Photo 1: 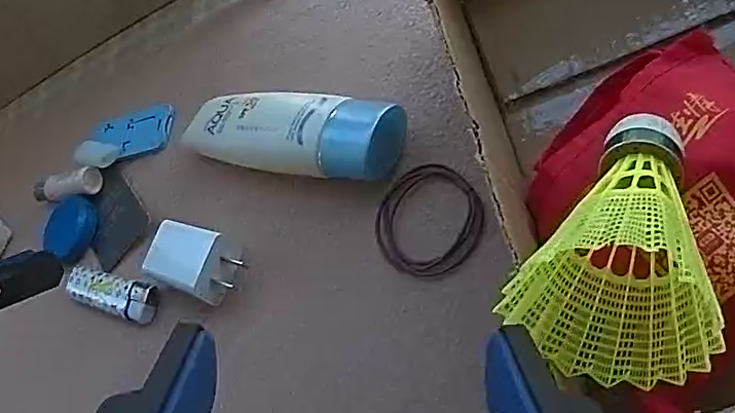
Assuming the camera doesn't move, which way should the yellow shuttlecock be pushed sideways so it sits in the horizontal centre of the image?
left

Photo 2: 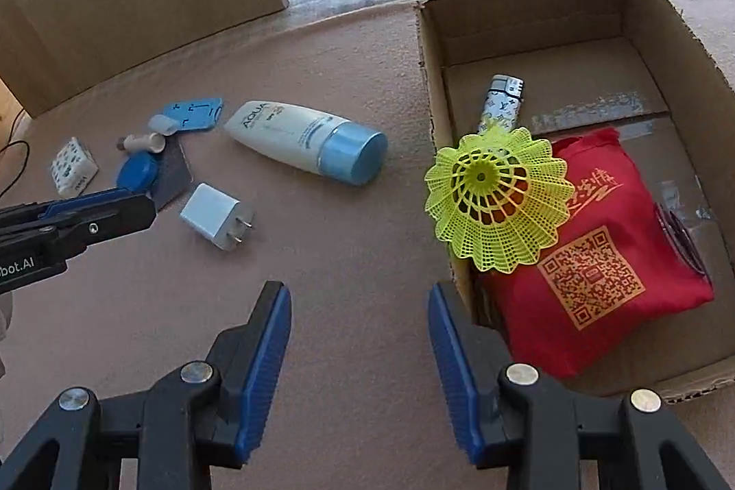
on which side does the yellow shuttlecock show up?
right

